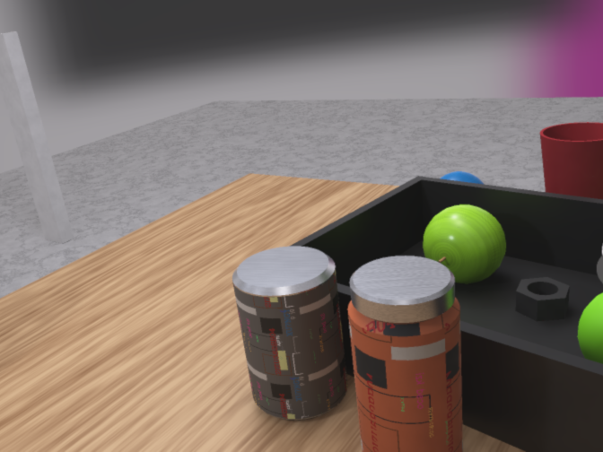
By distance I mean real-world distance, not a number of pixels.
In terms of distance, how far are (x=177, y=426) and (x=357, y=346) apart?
6.91 inches

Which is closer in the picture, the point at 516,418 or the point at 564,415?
the point at 564,415

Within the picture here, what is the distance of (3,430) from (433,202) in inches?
18.77

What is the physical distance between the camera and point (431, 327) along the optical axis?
0.33 m

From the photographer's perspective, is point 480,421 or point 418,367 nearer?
point 418,367

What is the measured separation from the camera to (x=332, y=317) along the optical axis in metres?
0.42

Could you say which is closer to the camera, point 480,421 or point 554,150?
point 480,421

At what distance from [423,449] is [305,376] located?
96 millimetres

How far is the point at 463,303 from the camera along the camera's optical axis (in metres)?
0.56

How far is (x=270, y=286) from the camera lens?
0.40m

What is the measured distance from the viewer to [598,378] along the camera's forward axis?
336 millimetres

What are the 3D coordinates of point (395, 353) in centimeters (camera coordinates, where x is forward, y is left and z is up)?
(33.2, -5.1, -7.0)

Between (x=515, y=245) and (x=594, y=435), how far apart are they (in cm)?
29.5

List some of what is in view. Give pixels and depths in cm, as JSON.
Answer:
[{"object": "cup", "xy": [581, 158], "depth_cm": 62.9}, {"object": "can", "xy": [292, 331], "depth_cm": 40.3}, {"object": "jar", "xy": [406, 355], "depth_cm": 33.1}]

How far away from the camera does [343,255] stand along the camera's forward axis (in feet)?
1.93

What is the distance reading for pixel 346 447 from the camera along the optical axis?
1.330 ft

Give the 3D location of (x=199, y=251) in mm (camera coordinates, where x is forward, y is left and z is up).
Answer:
(746, 129, -32)

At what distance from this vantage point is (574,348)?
0.48 metres
